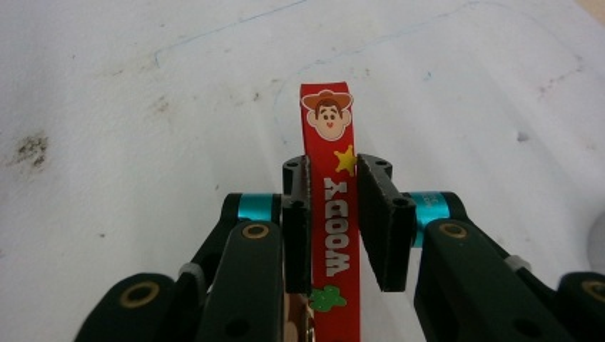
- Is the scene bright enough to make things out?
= Yes, the light is soft and even, and things are easy to make out.
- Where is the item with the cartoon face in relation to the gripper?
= Between the two gripper jaws
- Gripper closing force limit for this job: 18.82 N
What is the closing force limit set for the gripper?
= 18.82 N
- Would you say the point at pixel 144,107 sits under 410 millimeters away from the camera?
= Yes
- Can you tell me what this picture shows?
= A black gripper with blue bands has its jaws on either side of a slim red item labelled WOODY, above a marked white surface.
